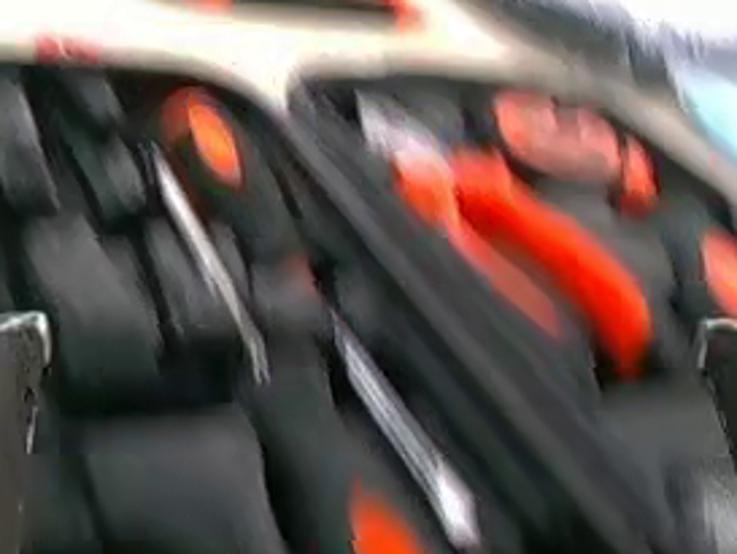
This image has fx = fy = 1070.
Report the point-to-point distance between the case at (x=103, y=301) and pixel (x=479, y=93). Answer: roughly 20.8 cm
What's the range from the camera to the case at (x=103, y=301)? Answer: roughly 23.8 cm
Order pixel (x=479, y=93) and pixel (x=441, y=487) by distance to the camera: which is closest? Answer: pixel (x=441, y=487)
